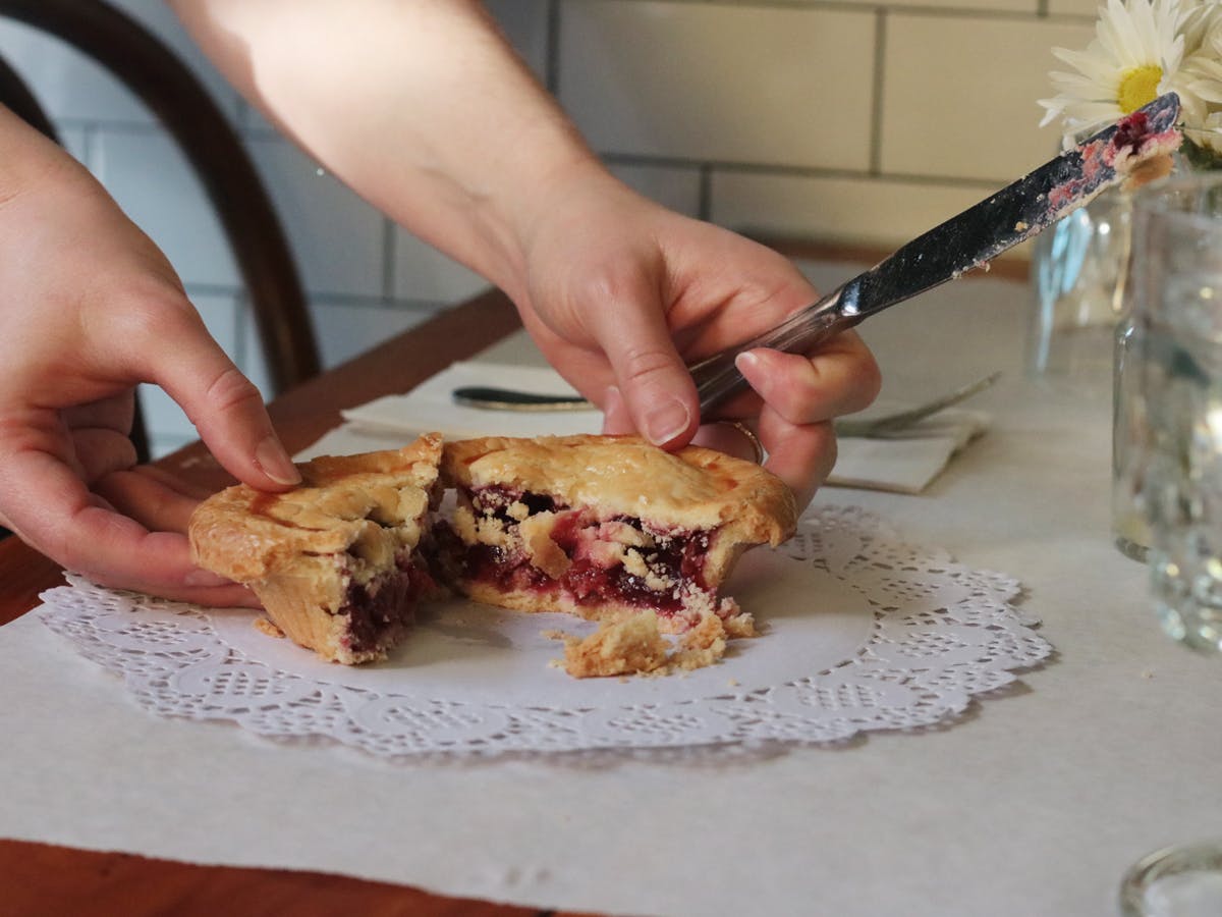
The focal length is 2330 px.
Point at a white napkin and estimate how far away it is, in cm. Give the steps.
Position in the image: (459, 421)
Edge pixels: (347, 411), (983, 430)
Apparent span = √((983 - 347)² + (430 - 411)²) = 636 px
True span ≈ 24.0 cm
Distance from the camera = focal length · true span / apparent span = 2330 · 24.0 / 636 = 87.9 cm
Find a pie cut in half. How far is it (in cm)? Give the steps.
Position in the image: (605, 526)
Edge pixels: (441, 519), (790, 533)
Apparent span = √((790 - 441)² + (533 - 519)²) = 349 px
True span ≈ 10.9 cm
Distance from the camera = focal length · true span / apparent span = 2330 · 10.9 / 349 = 72.8 cm
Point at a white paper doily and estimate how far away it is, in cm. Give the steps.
Position in the image: (508, 691)
Edge pixels: (47, 625), (1044, 647)
Apparent span = √((1044 - 47)² + (647 - 625)²) = 997 px
True span ≈ 28.8 cm
Distance from the camera = focal length · true span / apparent span = 2330 · 28.8 / 997 = 67.3 cm
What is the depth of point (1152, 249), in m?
0.57
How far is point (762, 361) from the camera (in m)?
0.78
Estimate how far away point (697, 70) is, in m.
1.23
